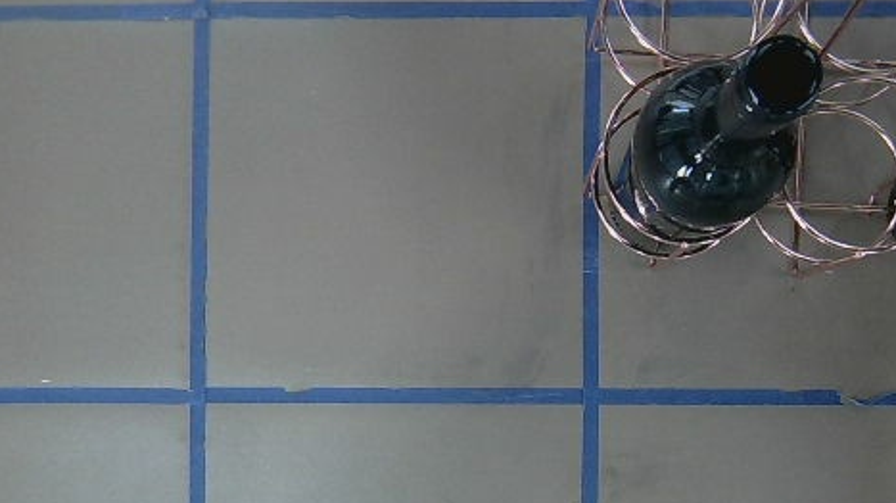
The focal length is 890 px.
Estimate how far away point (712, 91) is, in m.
0.358
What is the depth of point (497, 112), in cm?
54.7
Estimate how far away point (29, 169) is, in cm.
55.0
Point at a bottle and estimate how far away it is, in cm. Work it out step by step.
Location: (714, 143)
Edge pixels: (646, 103), (793, 159)
Size in pixels = sqrt((793 - 646)^2 + (159 - 103)^2) = 157 px
Real size: about 6.8 cm
Distance from the camera = focal length * real size / size in pixels = 890 * 6.8 / 157 = 38.5 cm
